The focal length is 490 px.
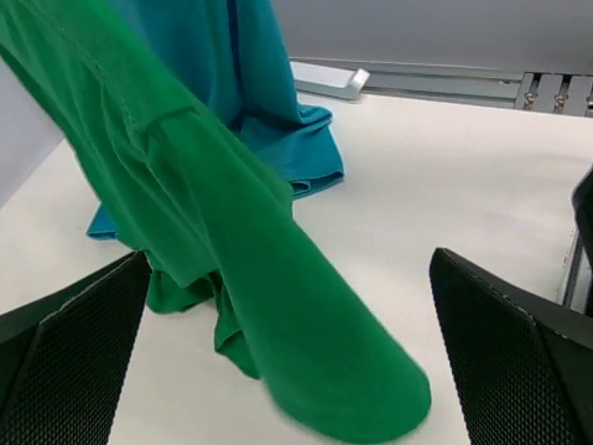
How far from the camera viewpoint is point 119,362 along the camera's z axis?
12.9cm

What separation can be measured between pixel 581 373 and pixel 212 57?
485mm

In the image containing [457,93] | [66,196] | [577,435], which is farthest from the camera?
[66,196]

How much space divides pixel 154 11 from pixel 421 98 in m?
0.318

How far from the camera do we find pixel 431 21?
57.6 centimetres

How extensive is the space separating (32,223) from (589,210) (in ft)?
2.099

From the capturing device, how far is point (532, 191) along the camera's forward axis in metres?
0.440

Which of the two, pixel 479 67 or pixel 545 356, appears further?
pixel 479 67

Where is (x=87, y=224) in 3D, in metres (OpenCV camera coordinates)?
(-0.265, 0.003, 0.608)

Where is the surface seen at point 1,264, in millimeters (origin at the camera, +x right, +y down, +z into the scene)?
(-379, 54, 616)

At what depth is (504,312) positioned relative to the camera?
101mm

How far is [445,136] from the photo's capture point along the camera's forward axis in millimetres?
508

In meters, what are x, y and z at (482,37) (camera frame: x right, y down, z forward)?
(0.220, -0.218, 0.563)

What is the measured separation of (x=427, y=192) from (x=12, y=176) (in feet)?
1.981

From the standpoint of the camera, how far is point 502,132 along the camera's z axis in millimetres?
489

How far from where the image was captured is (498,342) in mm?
105

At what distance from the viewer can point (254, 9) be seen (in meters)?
0.430

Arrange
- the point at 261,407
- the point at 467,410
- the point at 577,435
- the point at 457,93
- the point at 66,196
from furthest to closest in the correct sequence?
the point at 66,196 > the point at 457,93 > the point at 261,407 > the point at 467,410 > the point at 577,435

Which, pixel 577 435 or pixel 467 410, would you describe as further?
pixel 467 410

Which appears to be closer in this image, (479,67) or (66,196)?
(479,67)

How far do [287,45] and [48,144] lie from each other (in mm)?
403

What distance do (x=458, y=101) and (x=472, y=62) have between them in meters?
0.078

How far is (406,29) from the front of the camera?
0.601 metres
